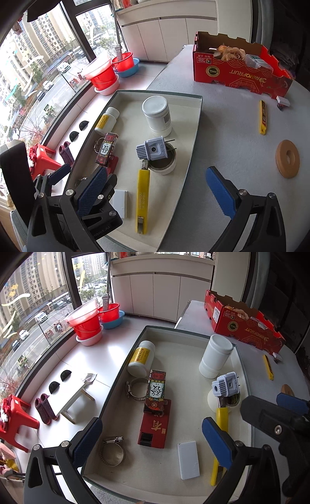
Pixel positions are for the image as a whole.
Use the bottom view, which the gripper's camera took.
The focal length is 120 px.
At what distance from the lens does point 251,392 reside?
18.1 cm

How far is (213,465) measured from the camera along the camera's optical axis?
119 mm

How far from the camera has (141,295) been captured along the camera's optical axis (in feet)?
3.511

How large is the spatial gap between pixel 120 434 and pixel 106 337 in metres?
1.258

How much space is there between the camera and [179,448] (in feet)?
0.417

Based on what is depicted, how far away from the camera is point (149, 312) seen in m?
1.236

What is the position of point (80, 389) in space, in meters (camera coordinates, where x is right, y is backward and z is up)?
(-0.421, -0.605, -0.030)

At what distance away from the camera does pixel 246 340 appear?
26.2 centimetres

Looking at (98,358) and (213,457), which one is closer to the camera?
(213,457)

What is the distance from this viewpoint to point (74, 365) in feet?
3.155

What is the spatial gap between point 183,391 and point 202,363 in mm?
58

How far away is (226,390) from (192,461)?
0.098 meters

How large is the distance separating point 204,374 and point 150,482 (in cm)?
18.7

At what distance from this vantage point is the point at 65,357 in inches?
40.95

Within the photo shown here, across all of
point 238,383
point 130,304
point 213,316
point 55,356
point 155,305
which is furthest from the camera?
point 130,304

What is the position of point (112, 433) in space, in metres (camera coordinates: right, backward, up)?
(-0.054, -0.146, -0.066)

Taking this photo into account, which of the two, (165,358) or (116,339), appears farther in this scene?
(116,339)
